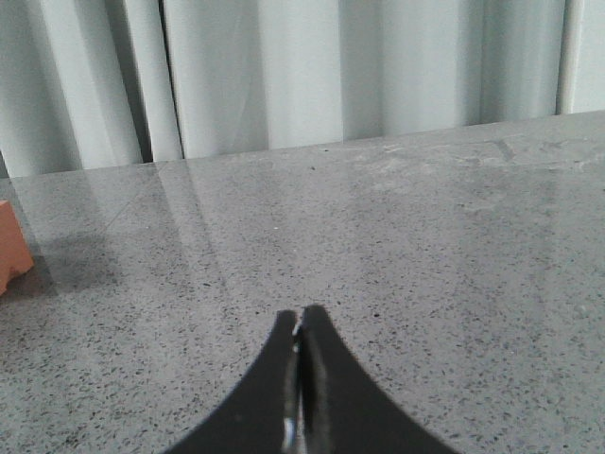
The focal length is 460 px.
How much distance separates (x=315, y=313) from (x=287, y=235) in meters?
0.290

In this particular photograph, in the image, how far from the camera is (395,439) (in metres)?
0.063

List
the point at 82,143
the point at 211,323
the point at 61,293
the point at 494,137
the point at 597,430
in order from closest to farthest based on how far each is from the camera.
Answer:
1. the point at 597,430
2. the point at 211,323
3. the point at 61,293
4. the point at 494,137
5. the point at 82,143

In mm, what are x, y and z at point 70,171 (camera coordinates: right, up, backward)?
(-332, 64, -681)

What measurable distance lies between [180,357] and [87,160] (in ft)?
1.684

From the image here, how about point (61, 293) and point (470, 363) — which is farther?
point (61, 293)

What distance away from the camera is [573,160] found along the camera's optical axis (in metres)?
0.485

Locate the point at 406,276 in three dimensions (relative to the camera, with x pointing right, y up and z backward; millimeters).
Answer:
(72, -41, -315)

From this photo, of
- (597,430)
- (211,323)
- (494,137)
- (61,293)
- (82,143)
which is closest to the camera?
(597,430)

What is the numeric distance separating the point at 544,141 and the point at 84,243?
1.687ft

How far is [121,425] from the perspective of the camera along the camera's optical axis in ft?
0.737

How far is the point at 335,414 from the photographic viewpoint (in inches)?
2.76

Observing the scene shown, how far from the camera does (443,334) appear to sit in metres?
0.258

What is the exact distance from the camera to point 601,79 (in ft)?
2.045

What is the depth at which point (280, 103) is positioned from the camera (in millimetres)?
658

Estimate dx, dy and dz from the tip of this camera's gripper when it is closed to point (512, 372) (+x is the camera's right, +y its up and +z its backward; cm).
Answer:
(10.0, -4.3, -11.0)

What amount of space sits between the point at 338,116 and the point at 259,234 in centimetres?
31.0

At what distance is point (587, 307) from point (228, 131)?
51.5cm

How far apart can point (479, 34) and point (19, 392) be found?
2.097ft

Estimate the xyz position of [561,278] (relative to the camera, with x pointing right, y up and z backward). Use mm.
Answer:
(163, -39, -293)

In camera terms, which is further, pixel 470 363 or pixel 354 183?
pixel 354 183

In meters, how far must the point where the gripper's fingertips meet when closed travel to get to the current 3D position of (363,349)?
0.146

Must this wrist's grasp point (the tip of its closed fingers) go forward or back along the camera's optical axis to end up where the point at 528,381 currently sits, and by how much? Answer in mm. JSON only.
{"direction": "forward", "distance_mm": 104}

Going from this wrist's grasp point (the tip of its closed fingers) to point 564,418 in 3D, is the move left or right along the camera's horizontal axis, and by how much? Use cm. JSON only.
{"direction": "right", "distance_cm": 11.0}

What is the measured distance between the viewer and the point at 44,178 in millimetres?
660

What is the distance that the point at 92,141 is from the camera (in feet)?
2.200

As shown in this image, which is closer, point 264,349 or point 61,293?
point 264,349
